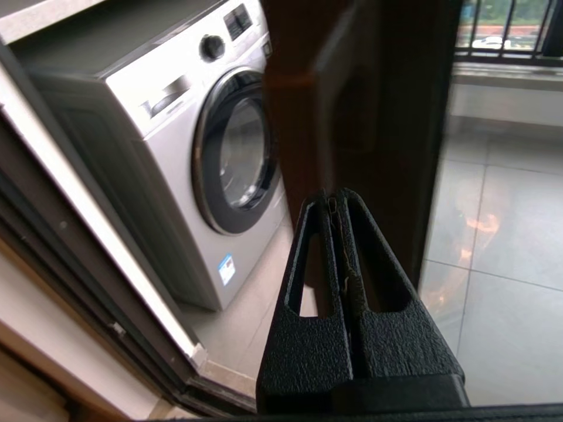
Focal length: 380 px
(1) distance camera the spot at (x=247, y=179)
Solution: The depth of the spot at (x=247, y=179) is 4.0 ft.
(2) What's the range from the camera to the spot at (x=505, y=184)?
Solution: The distance from the camera to the spot at (x=505, y=184) is 4.9 ft.
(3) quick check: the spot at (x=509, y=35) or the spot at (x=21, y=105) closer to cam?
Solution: When the spot at (x=509, y=35) and the spot at (x=21, y=105) are compared by distance to the camera, the closer is the spot at (x=21, y=105).
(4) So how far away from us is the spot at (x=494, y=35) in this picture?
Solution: The camera is separated from the spot at (x=494, y=35) by 5.2 ft.
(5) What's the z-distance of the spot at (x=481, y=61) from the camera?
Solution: From the viewpoint of this photo, the spot at (x=481, y=61) is 5.3 ft away.
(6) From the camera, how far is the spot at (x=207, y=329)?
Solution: From where the picture was taken, the spot at (x=207, y=329) is about 4.2 ft away.
